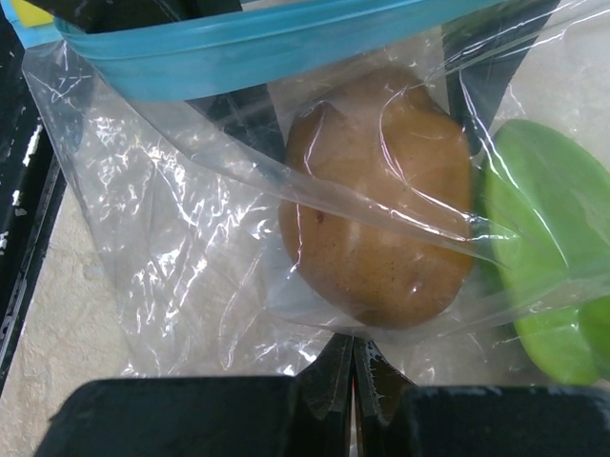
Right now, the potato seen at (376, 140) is 0.072 metres from the gripper tips.
